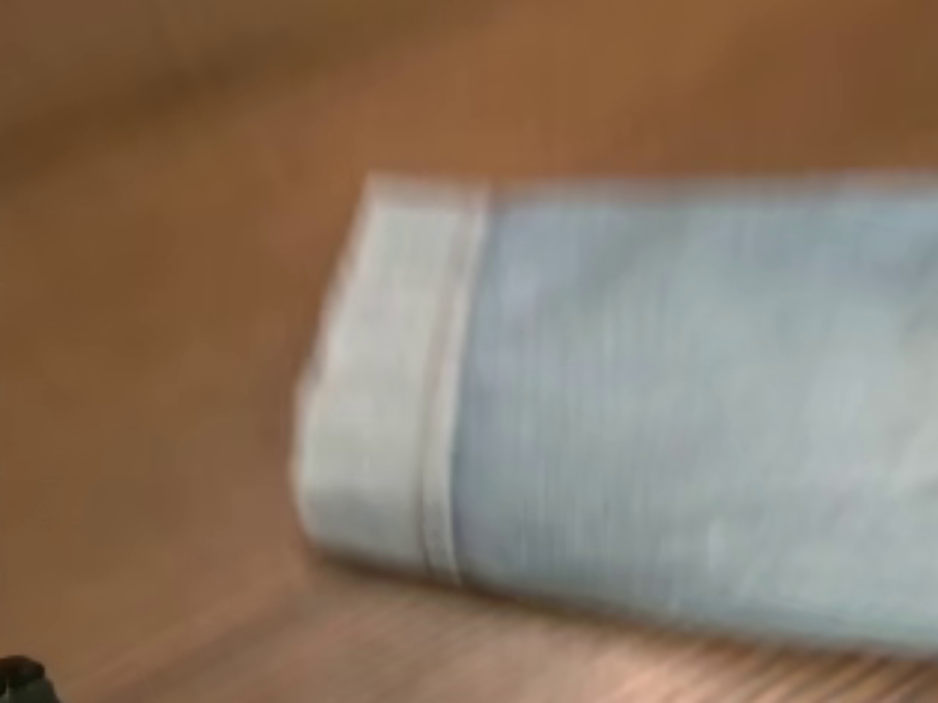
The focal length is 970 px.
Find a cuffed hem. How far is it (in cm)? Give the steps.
Location: (382, 373)
Endpoints: (307, 370), (456, 381)
Size in pixels = √((456 - 307)² + (381 - 370)²) = 149 px
Real size ≈ 3.5 cm
Distance from the camera = focal length · real size / size in pixels = 970 · 3.5 / 149 = 22.8 cm
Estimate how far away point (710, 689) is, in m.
0.228
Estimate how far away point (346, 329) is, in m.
0.234
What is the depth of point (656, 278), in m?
0.262
